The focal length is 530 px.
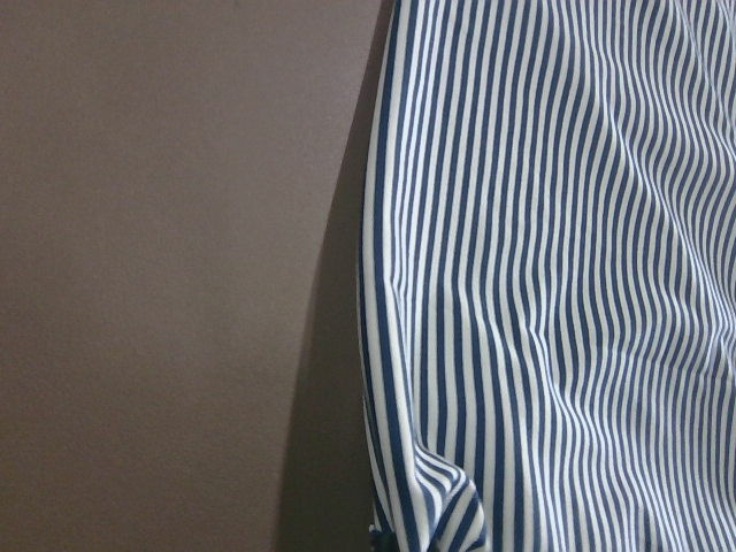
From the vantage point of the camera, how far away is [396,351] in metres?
0.156

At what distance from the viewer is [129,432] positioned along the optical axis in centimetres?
13.7

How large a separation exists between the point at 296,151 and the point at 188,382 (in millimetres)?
78

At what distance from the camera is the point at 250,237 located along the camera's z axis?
0.523 ft

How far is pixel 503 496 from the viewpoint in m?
0.174

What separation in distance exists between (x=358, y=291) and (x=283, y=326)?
0.085 feet

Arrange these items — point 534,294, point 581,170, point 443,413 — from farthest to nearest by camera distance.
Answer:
point 581,170
point 534,294
point 443,413

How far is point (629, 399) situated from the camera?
0.225 metres

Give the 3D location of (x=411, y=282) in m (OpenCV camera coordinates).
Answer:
(0.014, 0.001, 0.181)

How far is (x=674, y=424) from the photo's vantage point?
0.238 m

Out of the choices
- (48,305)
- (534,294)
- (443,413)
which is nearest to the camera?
(48,305)

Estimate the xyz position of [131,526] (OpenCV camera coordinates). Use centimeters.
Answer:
(-6.0, 6.2, 13.5)

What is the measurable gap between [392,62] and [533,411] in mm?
134

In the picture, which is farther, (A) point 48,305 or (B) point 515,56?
(B) point 515,56

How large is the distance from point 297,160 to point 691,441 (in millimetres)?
214

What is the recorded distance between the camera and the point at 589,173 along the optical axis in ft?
0.774

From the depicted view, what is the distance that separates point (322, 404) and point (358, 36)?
0.126 meters

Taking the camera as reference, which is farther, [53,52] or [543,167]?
[543,167]

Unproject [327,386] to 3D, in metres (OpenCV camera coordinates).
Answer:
(-0.013, 0.033, 0.164)

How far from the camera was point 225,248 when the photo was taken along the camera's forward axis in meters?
0.155

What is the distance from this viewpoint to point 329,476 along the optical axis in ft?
0.526
